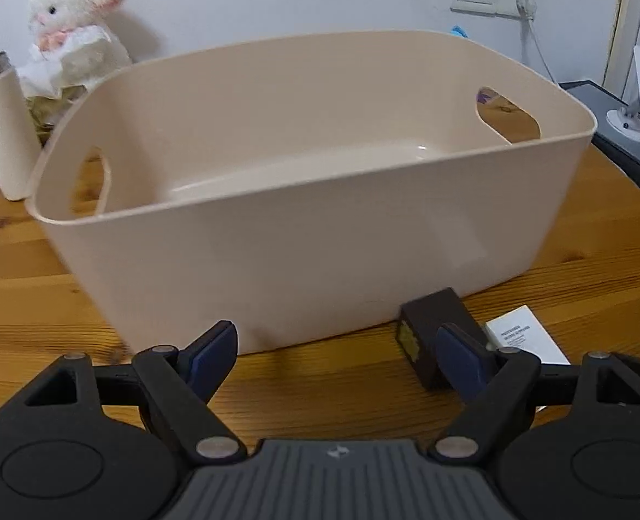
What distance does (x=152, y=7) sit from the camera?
479 mm

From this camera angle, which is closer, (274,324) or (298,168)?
(274,324)

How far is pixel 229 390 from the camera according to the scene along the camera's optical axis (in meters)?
0.209

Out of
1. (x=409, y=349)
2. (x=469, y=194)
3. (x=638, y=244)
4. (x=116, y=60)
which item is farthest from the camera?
(x=116, y=60)

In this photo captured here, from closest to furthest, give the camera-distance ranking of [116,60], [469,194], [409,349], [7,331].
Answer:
1. [469,194]
2. [409,349]
3. [7,331]
4. [116,60]

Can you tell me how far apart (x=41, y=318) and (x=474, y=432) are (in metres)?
0.288

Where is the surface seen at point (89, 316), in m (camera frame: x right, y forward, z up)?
(-0.157, 0.244, -0.041)

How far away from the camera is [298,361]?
0.219 meters

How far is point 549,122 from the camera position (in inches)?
8.63

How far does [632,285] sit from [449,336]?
22.1 centimetres

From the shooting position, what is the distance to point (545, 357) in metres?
0.195

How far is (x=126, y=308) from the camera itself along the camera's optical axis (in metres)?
0.168

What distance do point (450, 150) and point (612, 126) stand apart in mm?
400

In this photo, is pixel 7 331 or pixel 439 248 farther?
pixel 7 331

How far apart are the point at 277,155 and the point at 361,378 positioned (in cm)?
20.9

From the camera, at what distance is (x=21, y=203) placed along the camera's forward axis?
345mm

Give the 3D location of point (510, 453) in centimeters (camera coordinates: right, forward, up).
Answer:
(3.0, 5.6, -3.2)

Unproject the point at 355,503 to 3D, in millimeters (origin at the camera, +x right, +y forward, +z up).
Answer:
(5, 50, -35)

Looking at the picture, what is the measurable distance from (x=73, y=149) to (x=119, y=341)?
0.119 meters

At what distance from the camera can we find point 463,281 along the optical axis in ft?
0.714

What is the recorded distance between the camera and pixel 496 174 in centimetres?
15.9

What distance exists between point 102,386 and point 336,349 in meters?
0.150

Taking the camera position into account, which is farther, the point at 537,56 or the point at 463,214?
the point at 537,56
